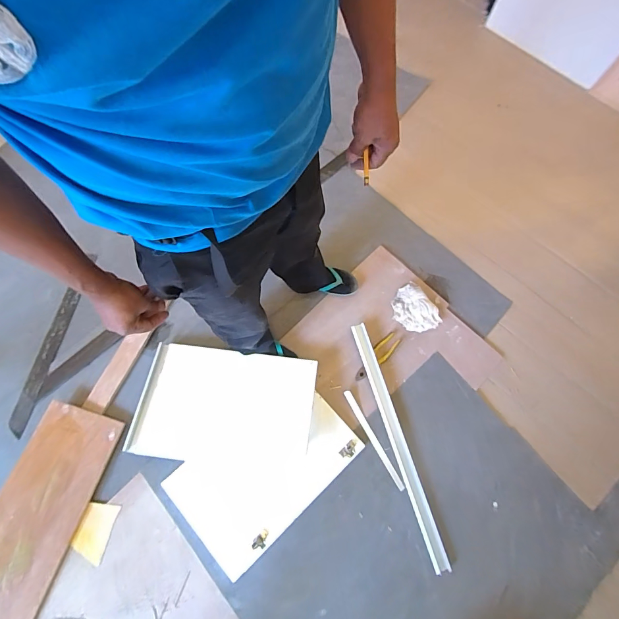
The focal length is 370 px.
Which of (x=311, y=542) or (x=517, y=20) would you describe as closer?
(x=311, y=542)

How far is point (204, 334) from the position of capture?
126.0 centimetres

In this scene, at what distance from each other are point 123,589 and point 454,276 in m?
1.440

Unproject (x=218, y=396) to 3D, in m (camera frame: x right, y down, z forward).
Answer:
(-0.290, 0.278, 1.166)

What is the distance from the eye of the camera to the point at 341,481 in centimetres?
115.8

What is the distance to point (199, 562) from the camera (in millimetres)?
1051

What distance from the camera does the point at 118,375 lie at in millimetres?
1199

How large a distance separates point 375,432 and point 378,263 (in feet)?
1.962

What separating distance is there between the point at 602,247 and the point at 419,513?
1266 mm

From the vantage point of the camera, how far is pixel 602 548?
3.612ft

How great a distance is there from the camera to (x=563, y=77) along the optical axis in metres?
1.641

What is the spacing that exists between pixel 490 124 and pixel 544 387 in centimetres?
118.6

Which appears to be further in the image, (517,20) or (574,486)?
(517,20)

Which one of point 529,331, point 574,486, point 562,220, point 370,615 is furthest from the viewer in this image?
point 562,220

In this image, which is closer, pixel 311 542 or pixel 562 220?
pixel 311 542

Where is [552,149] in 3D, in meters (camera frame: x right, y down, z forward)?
(1.061, -0.699, 1.598)

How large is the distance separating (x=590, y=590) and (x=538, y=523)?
200mm

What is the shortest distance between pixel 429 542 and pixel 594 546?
0.504m

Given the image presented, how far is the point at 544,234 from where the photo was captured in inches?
59.16

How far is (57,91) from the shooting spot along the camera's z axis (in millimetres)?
186

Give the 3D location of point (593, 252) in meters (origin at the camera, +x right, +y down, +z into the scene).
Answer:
(1.138, -0.228, 1.467)

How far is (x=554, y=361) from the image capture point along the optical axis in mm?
1296

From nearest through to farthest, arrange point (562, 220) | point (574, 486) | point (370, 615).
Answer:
point (370, 615) → point (574, 486) → point (562, 220)
